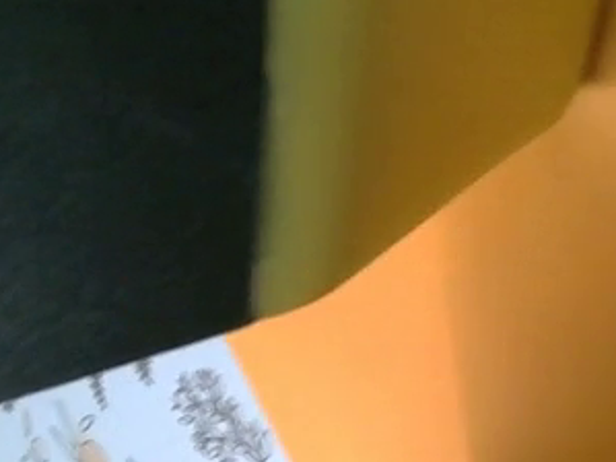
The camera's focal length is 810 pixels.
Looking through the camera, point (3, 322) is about 5 centimetres away.
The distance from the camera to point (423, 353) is 8 centimetres.
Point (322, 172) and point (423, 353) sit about 4 centimetres from each other.
